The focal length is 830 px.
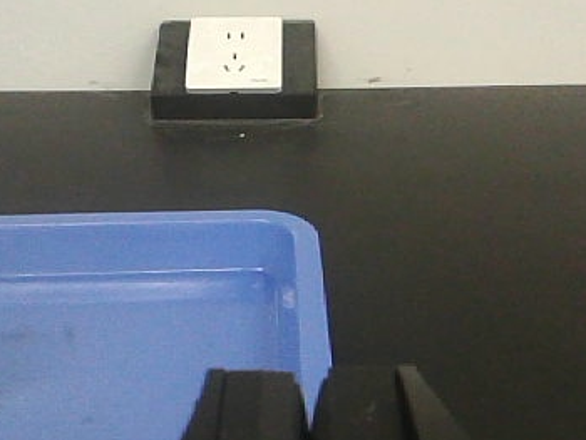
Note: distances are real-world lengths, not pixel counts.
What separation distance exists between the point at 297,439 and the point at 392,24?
2.361 feet

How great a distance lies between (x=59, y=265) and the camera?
0.488 metres

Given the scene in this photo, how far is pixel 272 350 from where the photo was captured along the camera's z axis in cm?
42.8

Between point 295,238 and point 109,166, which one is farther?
point 109,166

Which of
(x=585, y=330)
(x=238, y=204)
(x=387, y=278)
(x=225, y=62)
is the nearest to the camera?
(x=585, y=330)

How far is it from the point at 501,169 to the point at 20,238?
1.140ft

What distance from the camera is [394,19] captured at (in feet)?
2.552

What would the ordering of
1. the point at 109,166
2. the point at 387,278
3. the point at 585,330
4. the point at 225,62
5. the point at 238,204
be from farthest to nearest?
the point at 225,62
the point at 109,166
the point at 238,204
the point at 387,278
the point at 585,330

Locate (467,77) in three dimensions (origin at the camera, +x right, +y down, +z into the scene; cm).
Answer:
(17.0, -13.8, 80.1)

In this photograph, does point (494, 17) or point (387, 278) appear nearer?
point (387, 278)

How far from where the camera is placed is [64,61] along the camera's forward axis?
0.800 m

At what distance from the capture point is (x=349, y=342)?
0.431 metres

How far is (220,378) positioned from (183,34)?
68.2cm

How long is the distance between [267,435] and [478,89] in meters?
0.731

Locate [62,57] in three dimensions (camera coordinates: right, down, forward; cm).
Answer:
(-22.0, -15.6, 79.9)

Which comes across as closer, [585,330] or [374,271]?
[585,330]

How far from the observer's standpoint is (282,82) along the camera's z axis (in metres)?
0.725

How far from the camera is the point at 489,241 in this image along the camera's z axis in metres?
0.524

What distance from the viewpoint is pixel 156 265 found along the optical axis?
490 mm

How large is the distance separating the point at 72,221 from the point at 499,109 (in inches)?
16.19

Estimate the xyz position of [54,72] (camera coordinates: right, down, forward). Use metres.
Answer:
(-0.230, -0.142, 0.806)

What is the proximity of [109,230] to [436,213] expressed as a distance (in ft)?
0.714

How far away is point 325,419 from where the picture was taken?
10.2cm
